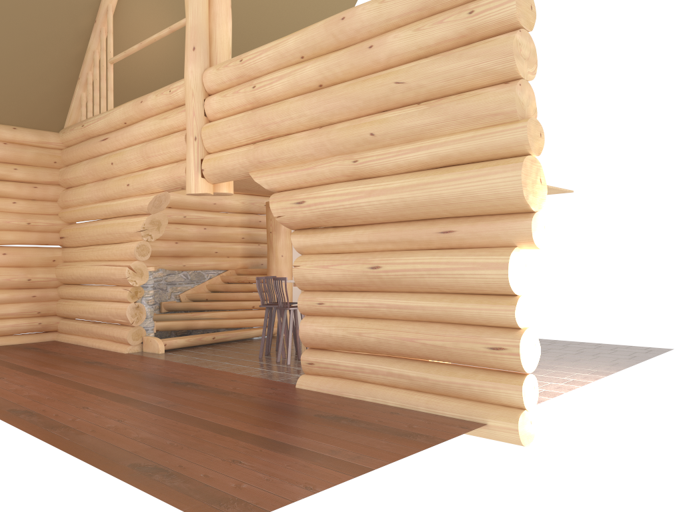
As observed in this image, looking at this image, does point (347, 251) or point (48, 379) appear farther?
point (48, 379)

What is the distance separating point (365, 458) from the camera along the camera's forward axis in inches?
178

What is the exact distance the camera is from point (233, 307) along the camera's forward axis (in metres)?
12.5

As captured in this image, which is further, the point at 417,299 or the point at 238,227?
the point at 238,227

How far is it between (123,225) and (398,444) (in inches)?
298

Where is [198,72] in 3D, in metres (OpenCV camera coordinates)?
(-2.15, -2.76, 8.88)

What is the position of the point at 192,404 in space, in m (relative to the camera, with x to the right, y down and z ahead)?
(-1.61, 1.61, 6.40)

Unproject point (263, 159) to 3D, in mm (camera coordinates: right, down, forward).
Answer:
(-1038, -1277, 7837)

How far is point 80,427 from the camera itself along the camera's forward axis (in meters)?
5.52

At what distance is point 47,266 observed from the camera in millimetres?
12432

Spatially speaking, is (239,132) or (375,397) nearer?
(375,397)

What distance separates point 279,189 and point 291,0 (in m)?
7.89

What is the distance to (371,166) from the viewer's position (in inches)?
259

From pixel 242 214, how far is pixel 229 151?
5429 millimetres

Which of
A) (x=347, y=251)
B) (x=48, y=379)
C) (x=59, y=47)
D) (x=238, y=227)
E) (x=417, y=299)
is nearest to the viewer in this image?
(x=417, y=299)

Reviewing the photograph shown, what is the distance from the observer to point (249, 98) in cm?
815

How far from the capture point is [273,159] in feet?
25.3

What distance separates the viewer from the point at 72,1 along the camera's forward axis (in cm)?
1108

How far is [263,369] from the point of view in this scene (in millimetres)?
8521

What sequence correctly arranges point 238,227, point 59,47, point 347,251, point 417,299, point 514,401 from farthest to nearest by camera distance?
point 238,227, point 59,47, point 347,251, point 417,299, point 514,401

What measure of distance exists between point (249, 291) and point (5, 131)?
5823 mm

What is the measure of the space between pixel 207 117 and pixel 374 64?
3.29 meters

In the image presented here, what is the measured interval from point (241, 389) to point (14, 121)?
27.4 feet
